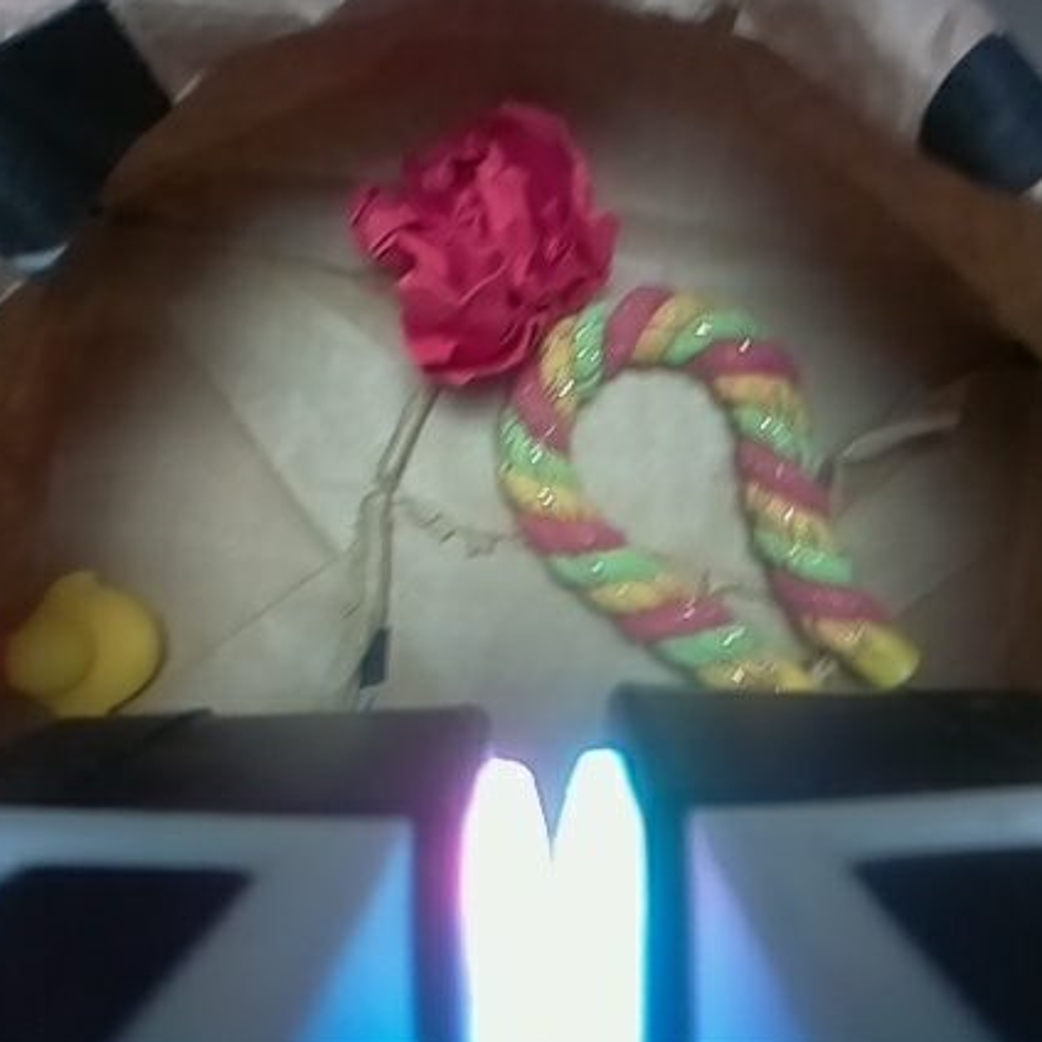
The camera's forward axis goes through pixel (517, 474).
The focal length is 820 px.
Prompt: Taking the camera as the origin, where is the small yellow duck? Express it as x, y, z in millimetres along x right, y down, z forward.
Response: -98, 38, 181

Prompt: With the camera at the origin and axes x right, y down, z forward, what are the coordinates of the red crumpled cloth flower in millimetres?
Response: -5, -46, 163

